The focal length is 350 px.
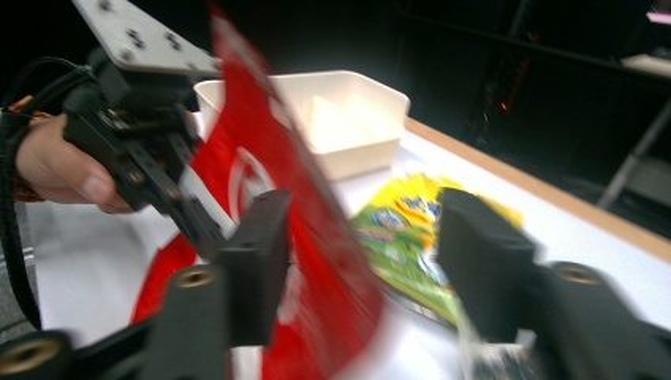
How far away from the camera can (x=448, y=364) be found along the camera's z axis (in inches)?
9.36

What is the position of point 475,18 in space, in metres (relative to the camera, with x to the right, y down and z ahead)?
(0.608, -0.741, 1.478)

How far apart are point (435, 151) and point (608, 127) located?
1.42 m

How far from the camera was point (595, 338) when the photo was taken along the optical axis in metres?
0.05

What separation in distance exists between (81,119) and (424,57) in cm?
161.0

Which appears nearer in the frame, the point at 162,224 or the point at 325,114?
the point at 162,224

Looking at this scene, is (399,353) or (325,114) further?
(325,114)

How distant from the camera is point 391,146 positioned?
429mm

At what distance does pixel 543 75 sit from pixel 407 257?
1.73 metres

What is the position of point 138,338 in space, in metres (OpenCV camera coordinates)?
(-0.035, 0.027, 0.061)

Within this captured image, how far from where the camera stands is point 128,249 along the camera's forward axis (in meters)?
0.29

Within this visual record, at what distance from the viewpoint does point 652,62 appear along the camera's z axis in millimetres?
1036

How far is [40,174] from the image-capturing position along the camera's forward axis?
0.698ft

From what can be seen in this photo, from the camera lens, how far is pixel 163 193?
0.20m

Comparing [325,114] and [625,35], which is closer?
[325,114]

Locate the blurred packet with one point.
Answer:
[291,238]

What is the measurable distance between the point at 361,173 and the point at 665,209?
5.702 ft

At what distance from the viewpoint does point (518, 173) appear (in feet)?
1.76
